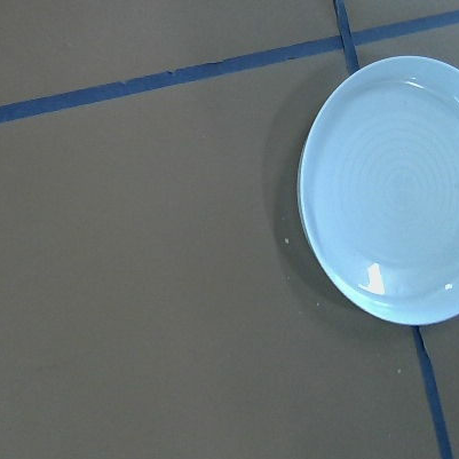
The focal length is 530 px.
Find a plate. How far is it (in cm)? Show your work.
Position in the image: (412, 177)
Endpoints: (410, 56), (410, 323)
Span in the image = 323 − 56 = 267 px
Physical span ≈ 18.9 cm
Distance = focal length × physical span / span in the image = 530 × 18.9 / 267 = 37.5 cm
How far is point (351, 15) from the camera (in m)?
0.382
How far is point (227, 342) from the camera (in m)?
0.349
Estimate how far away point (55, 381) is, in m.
0.318
